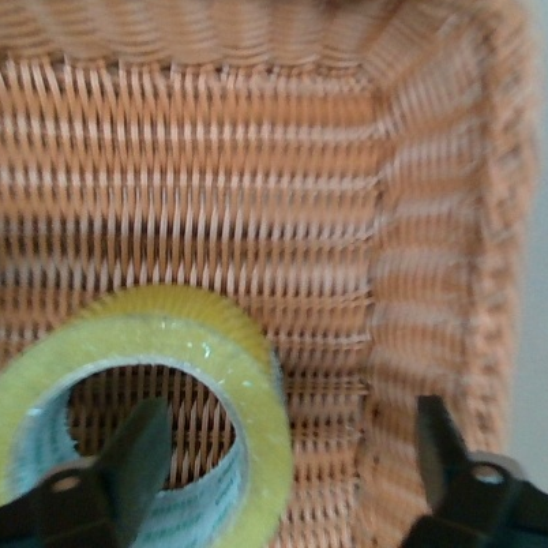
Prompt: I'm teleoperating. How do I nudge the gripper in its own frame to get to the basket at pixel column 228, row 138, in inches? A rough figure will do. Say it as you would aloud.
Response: left by one inch / up by three inches / forward by two inches

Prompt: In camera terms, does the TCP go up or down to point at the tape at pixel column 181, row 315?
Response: up

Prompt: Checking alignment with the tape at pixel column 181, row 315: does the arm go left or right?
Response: left

